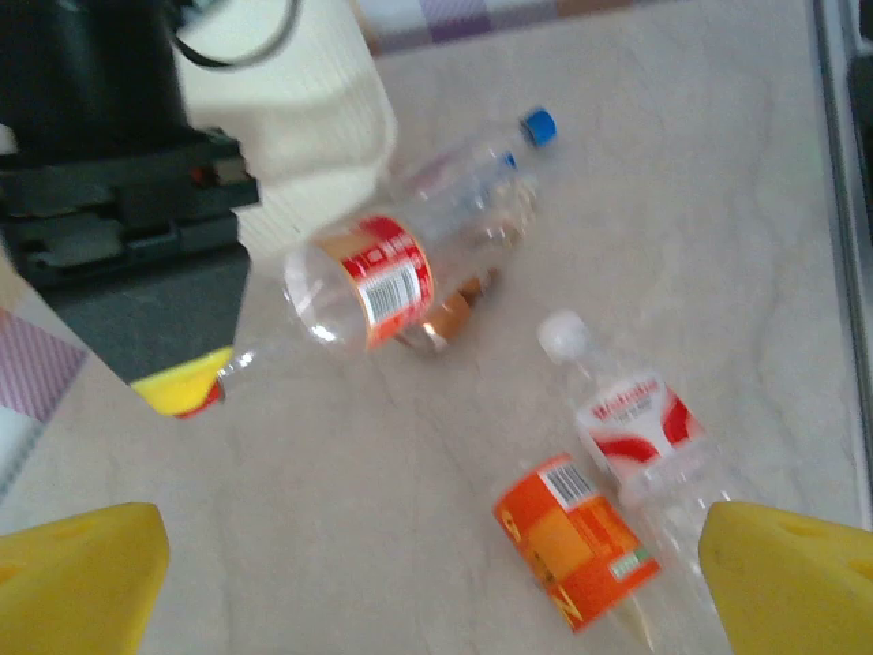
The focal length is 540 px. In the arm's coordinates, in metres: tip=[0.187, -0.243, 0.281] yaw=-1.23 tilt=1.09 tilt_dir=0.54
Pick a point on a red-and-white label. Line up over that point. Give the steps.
Red-and-white label: pixel (637, 422)
Going straight down, the gripper lands at: (590, 633)
Gap right in the picture ≈ 0.043 m
Gap up in the picture ≈ 0.098 m
Picture right, in the arm's axes = (cos(yaw), sin(yaw)) = (cos(-1.23), sin(-1.23)) = (0.334, -0.942)
Picture up, in the arm's axes = (-sin(yaw), cos(yaw)) = (0.942, 0.334)
Move = gap right * picture right + gap up * picture up = 0.043 * (0.334, -0.942) + 0.098 * (0.942, 0.334) = (0.107, -0.008) m
Target = tip + move = (0.187, -0.243) + (0.107, -0.008) = (0.294, -0.251) m
Distance to move = sqrt(0.107^2 + (-0.008)^2) = 0.107 m
Lined up before the move (within 0.02 m)? 0.107 >= 0.02, so no
